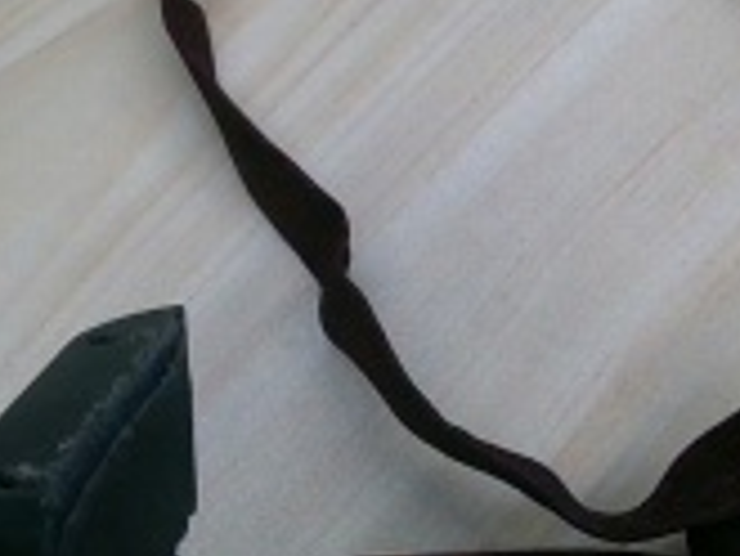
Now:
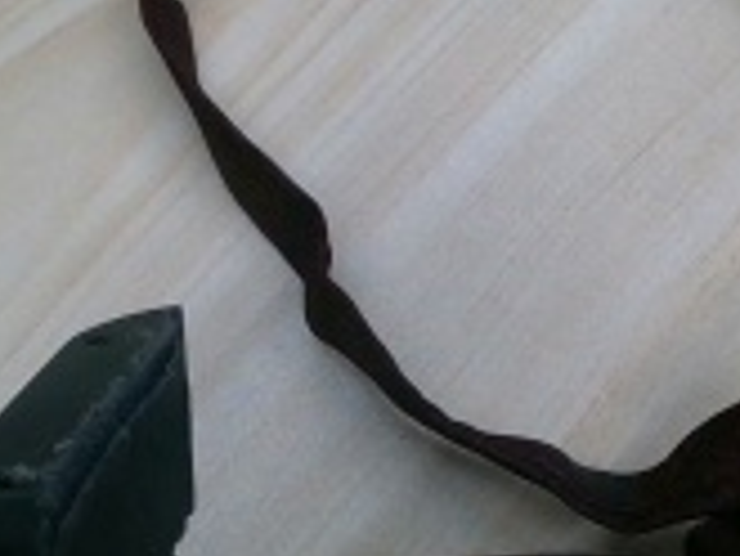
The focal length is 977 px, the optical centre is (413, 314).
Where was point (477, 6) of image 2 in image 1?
[487, 11]
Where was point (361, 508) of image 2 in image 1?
[369, 504]
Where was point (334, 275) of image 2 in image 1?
[350, 273]
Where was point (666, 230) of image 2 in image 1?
[672, 233]
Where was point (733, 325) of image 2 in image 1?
[738, 327]
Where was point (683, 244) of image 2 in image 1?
[690, 247]
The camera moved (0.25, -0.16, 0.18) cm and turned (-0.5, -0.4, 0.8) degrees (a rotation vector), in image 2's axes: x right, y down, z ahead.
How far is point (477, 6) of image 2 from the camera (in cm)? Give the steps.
Same point in image 1: (487, 11)
Lens distortion: small
Corrected for the turn = (487, 11) rotated by (0.5, 0.4, -0.8) degrees = (490, 0)
Shift in x = 490 − 477 = 13 px
Pixels from centre = 490 − 413 = 77 px
Depth = (focal length × move right − pixels from centre × move ahead) / shift = (977 × 0.25 − 77 × 0.18) / 13 = (244.25 − 13.86) / 13 = 230.39 / 13 = 17.7 cm
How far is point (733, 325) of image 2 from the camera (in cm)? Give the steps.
Same point in image 1: (738, 327)
Lens distortion: small
Corrected for the turn = (738, 327) rotated by (0.5, 0.4, -0.8) degrees = (746, 314)
Shift in x = 746 − 733 = 13 px
Pixels from centre = 746 − 413 = 333 px
Depth = (focal length × move right − pixels from centre × move ahead) / shift = (977 × 0.25 − 333 × 0.18) / 13 = (244.25 − 59.94) / 13 = 184.31 / 13 = 14.2 cm
